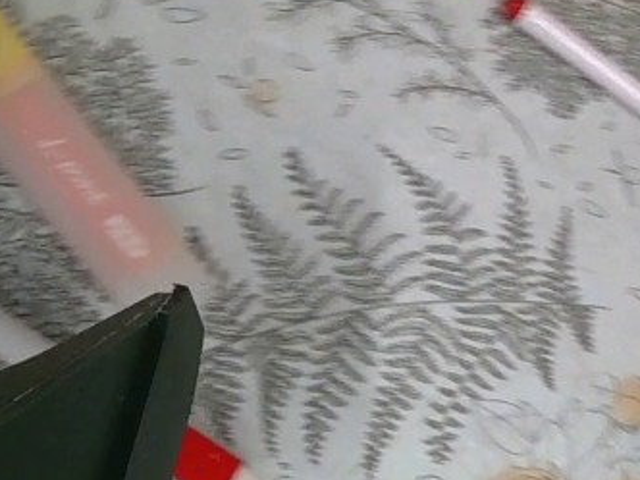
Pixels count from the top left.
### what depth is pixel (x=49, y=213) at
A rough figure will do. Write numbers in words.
Twenty-three centimetres.

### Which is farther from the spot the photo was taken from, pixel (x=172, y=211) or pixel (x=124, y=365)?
Pixel (x=172, y=211).

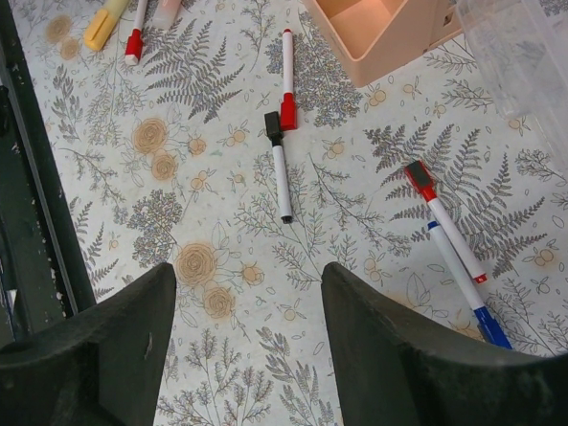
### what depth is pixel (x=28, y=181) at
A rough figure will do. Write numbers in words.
Forty-four centimetres.

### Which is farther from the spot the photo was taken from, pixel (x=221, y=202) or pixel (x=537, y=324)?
Pixel (x=221, y=202).

